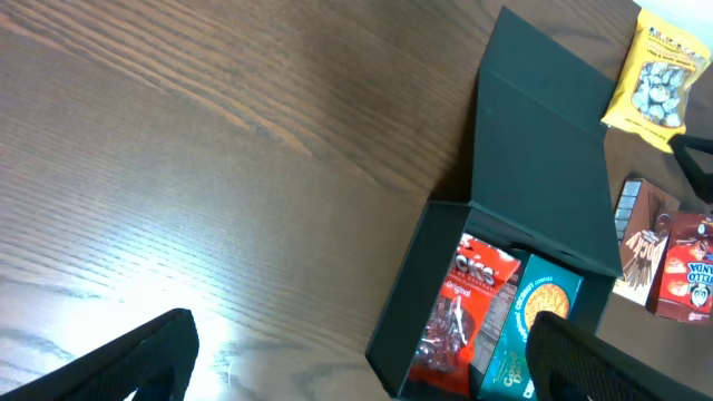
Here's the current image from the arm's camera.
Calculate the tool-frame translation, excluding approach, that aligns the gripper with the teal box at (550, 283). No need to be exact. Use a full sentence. The sideways and vertical offset from the gripper's axis to the teal box at (550, 283) is 8 inches right and 7 inches down.
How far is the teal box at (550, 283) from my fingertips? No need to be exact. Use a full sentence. The distance from the fingertips to the teal box at (550, 283) is 14 inches.
